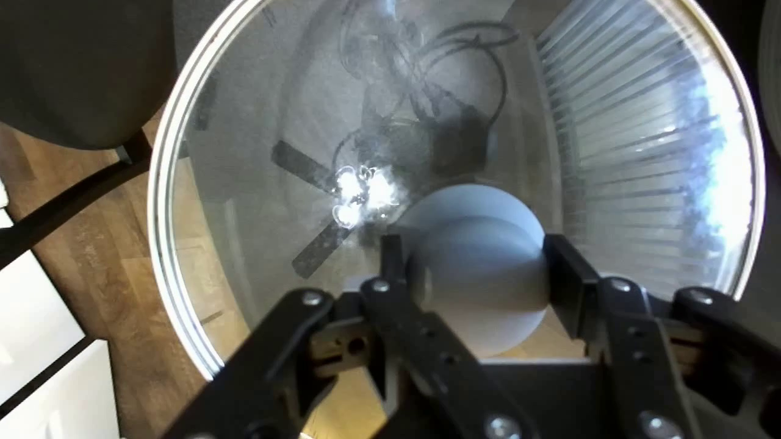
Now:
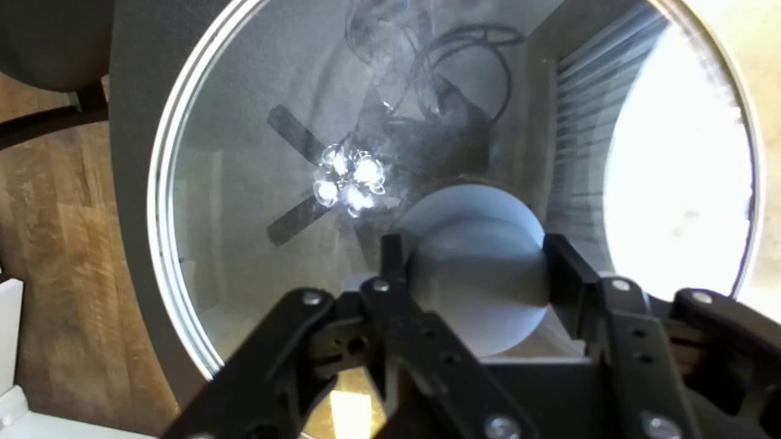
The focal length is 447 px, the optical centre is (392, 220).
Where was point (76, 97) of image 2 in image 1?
[124, 150]
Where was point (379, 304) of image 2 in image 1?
on the gripper
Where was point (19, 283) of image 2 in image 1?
[104, 342]
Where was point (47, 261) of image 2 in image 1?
[124, 316]
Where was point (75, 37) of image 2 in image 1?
[112, 91]
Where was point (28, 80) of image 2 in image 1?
[77, 145]
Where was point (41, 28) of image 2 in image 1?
[78, 90]
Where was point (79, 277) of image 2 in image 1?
[156, 325]
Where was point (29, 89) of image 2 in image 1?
[73, 155]
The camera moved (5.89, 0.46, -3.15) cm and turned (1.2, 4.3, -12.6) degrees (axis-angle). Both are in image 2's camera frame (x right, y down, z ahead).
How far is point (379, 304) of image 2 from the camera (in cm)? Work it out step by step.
Same point in image 1: it moves with the camera, so can't triangulate
Estimated depth ~ 11.5 cm
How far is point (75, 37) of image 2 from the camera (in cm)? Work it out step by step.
Same point in image 1: (112, 91)
Lens distortion: small
Corrected for the turn = (112, 91) rotated by (-1.2, -4.3, 12.6) degrees = (102, 31)
Parallax in x = 102 - 75 = 27 px
Pixels from centre = 102 - 392 = -290 px
Depth = (focal length * move right - pixels from centre * move ahead) / parallax = (447 * 5.89 - (-290) * (-3.15)) / 27 = (2632.83 - 913.5) / 27 = 1719.33 / 27 = 63.7 cm
